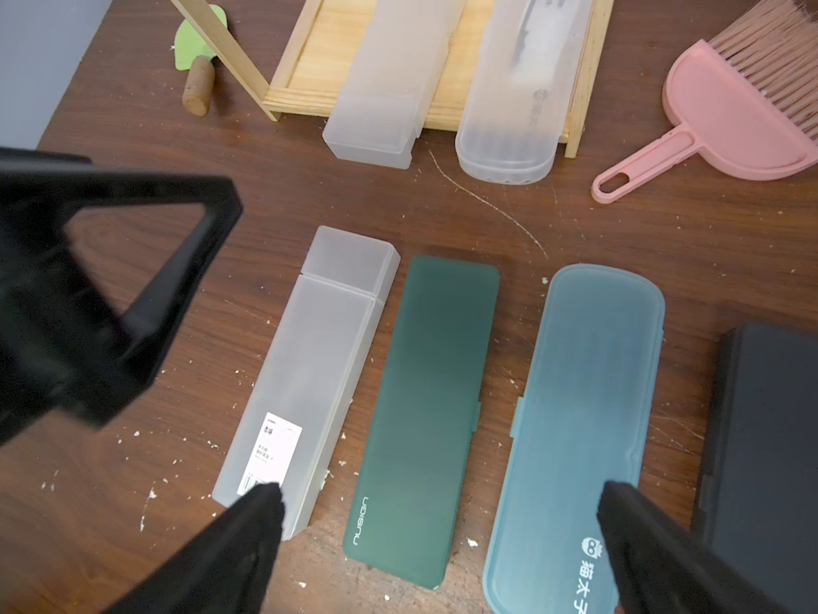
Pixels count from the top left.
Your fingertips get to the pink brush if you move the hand 26 centimetres right, 11 centimetres up and 24 centimetres forward.
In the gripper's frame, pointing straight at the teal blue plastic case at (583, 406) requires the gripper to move down.
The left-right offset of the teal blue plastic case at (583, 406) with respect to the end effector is 10 centimetres right.
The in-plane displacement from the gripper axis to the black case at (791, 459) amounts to 20 centimetres right and 7 centimetres down.
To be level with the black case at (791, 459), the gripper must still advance 7 centimetres.
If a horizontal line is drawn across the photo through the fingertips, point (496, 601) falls below it.
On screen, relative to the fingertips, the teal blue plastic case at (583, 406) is higher.
